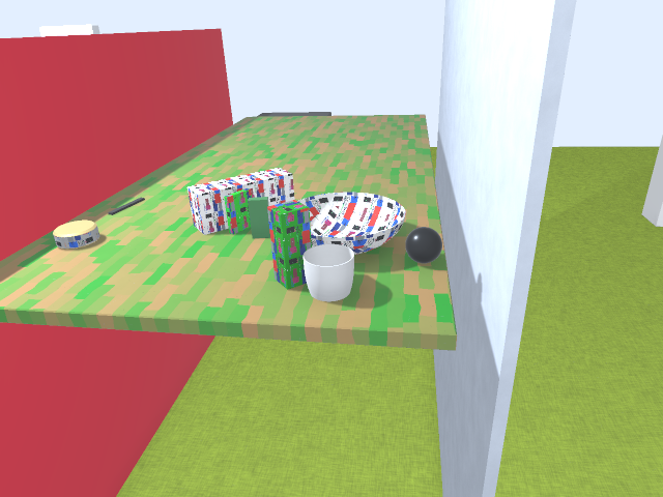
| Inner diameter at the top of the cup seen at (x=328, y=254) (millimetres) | 79 |
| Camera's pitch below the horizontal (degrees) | 26 |
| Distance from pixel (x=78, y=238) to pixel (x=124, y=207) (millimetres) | 233 |
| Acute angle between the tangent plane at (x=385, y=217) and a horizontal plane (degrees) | 46 |
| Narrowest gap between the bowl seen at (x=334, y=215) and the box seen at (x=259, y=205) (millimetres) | 36 |
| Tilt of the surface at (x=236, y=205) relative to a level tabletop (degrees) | 90 |
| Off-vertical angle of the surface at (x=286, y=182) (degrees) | 0 |
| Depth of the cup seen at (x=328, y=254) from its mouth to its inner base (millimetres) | 60 |
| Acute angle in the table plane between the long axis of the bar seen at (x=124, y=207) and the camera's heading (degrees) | 22 |
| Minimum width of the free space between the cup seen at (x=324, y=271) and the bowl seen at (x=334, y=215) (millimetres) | 29 |
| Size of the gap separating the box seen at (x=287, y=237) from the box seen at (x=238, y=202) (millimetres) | 232 |
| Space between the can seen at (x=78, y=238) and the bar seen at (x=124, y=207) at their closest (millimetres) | 114 |
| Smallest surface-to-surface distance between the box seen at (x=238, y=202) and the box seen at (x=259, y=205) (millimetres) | 40 |
